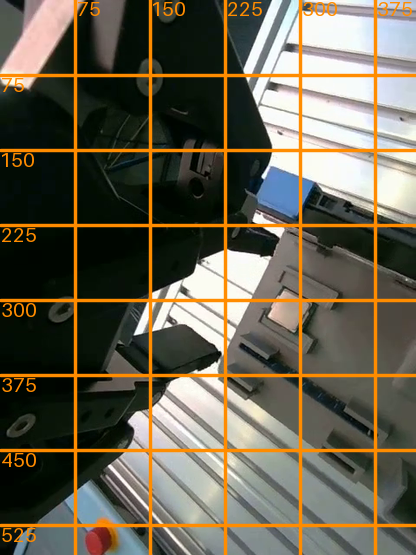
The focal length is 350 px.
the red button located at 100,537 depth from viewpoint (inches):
15.0
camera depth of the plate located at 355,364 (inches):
11.7
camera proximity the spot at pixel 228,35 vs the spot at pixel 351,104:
spot at pixel 228,35
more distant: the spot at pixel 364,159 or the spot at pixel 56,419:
spot at pixel 364,159
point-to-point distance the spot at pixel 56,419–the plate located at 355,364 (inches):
10.8
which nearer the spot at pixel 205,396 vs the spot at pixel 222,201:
spot at pixel 222,201
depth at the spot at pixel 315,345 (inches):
12.4
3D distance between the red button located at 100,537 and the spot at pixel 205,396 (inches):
7.8
